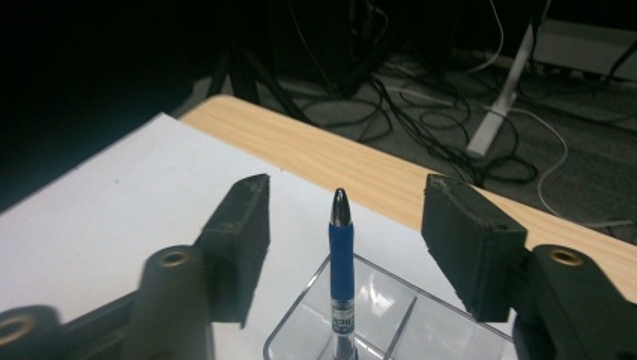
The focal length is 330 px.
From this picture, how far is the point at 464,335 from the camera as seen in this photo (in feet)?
0.74

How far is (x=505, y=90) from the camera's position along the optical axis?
1352 mm

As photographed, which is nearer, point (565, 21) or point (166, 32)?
point (166, 32)

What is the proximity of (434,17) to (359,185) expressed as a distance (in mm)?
1293

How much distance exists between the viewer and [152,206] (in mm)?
320

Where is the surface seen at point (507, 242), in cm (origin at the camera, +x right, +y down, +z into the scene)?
(4.0, 1.3, 6.9)

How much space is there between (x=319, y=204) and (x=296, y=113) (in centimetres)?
114.2

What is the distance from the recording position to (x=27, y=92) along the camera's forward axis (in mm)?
628

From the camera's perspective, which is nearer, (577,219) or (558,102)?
(577,219)

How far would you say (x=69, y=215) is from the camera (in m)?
0.32

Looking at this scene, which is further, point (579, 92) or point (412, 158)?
point (579, 92)

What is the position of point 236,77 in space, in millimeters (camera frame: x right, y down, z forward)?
(-342, -431, 1373)

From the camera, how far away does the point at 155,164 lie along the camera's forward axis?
1.188ft

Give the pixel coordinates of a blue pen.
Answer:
(341, 251)

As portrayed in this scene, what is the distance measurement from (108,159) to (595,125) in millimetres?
1720

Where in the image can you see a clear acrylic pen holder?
(391,318)

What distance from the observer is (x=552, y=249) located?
68 mm

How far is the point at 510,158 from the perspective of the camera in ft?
4.09

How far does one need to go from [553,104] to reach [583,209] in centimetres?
61.6
